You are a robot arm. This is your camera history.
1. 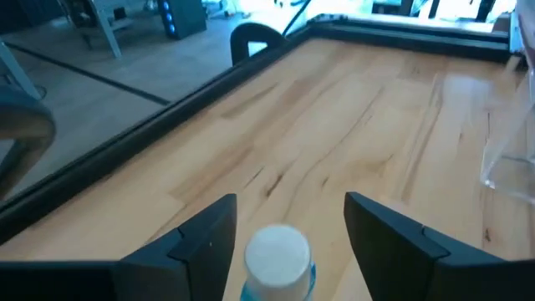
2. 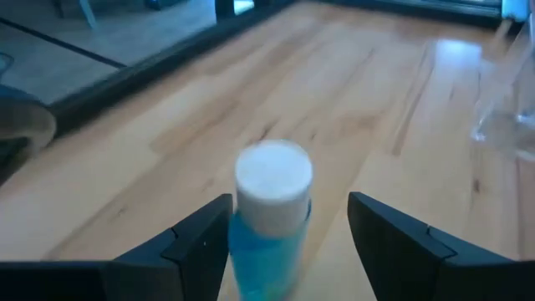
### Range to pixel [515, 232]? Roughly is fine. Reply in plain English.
The camera is separated from pixel [515, 232] by 16 cm.

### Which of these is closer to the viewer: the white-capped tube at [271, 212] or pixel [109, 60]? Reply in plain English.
Looking at the white-capped tube at [271, 212] and pixel [109, 60], the camera sits closer to the white-capped tube at [271, 212].

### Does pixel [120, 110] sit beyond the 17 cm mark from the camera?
yes

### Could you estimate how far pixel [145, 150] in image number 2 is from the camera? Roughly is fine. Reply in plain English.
The distance between the lens and pixel [145, 150] in image number 2 is 21 cm.

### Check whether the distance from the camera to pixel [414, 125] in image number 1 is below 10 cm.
no

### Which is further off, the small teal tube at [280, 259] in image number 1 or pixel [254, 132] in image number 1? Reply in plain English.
Of the two, the small teal tube at [280, 259] in image number 1 and pixel [254, 132] in image number 1, the farther is pixel [254, 132] in image number 1.

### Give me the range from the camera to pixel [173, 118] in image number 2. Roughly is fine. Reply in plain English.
The depth of pixel [173, 118] in image number 2 is 24 cm.

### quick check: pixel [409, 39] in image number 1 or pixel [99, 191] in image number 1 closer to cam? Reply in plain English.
Of pixel [409, 39] in image number 1 and pixel [99, 191] in image number 1, nearest the camera position is pixel [99, 191] in image number 1.

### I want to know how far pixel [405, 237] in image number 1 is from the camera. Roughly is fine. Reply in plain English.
The estimated depth of pixel [405, 237] in image number 1 from the camera is 7 cm.

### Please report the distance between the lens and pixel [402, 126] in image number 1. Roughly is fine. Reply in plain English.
Measured from the camera, pixel [402, 126] in image number 1 is 29 cm away.

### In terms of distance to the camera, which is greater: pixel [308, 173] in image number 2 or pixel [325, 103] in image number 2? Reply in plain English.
Of pixel [308, 173] in image number 2 and pixel [325, 103] in image number 2, the more distant from the viewpoint is pixel [325, 103] in image number 2.

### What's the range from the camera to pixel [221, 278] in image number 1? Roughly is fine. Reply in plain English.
In camera coordinates, pixel [221, 278] in image number 1 has a depth of 8 cm.

